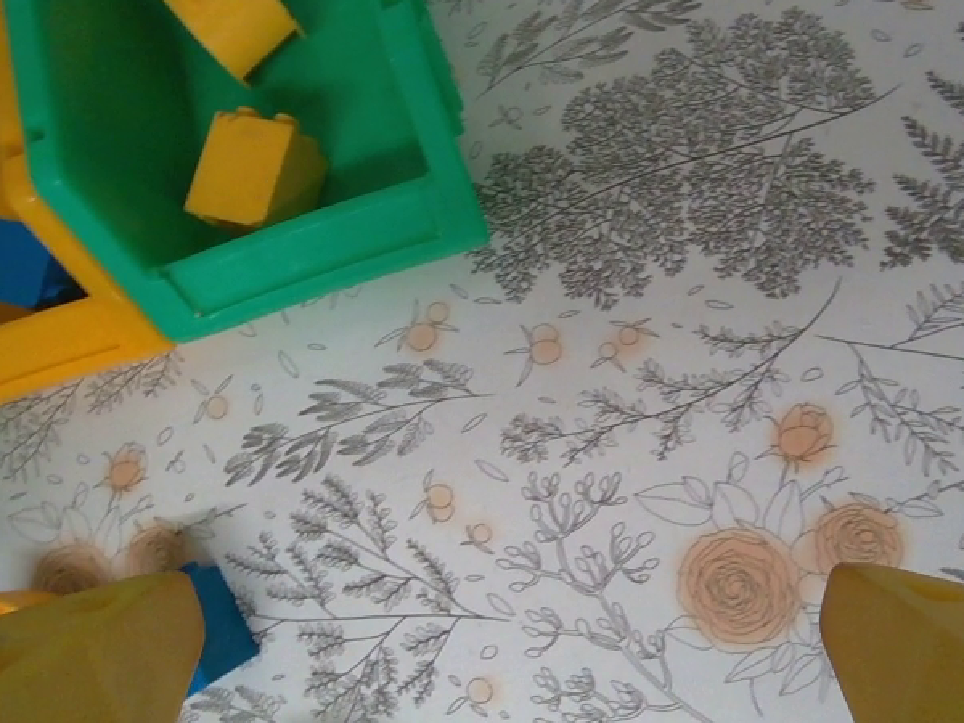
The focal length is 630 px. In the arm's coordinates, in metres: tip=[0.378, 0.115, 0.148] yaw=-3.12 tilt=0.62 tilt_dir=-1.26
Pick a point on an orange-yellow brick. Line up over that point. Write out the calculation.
Orange-yellow brick: pixel (262, 171)
Going straight down, the gripper lands at: (583, 519)
Error right in the image ≈ -0.104 m
Error up in the image ≈ 0.122 m
Image right, in the arm's axes = (cos(yaw), sin(yaw)) = (cos(-3.12), sin(-3.12)) = (-1.000, -0.022)
Image up, in the arm's axes = (-sin(yaw), cos(yaw)) = (0.022, -1.000)
Move = error right × image right + error up × image up = -0.104 × (-1.000, -0.022) + 0.122 × (0.022, -1.000) = (0.107, -0.120) m
Target = tip + move = (0.378, 0.115) + (0.107, -0.120) = (0.485, -0.005) m
Distance to move = √(0.107² + (-0.120)²) = 0.161 m
Lined up before the move (within 0.02 m)? 0.161 ≥ 0.02, so no
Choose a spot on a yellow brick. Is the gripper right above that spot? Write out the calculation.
Yellow brick: pixel (233, 16)
Going straight down, the gripper lands at: (583, 519)
Error right in the image ≈ -0.117 m
Error up in the image ≈ 0.183 m
Image right, in the arm's axes = (cos(yaw), sin(yaw)) = (cos(-3.12), sin(-3.12)) = (-1.000, -0.022)
Image up, in the arm's axes = (-sin(yaw), cos(yaw)) = (0.022, -1.000)
Move = error right × image right + error up × image up = -0.117 × (-1.000, -0.022) + 0.183 × (0.022, -1.000) = (0.121, -0.180) m
Target = tip + move = (0.378, 0.115) + (0.121, -0.180) = (0.499, -0.065) m
Distance to move = √(0.121² + (-0.180)²) = 0.217 m
Lined up (within 0.02 m)? 0.217 ≥ 0.02, so no
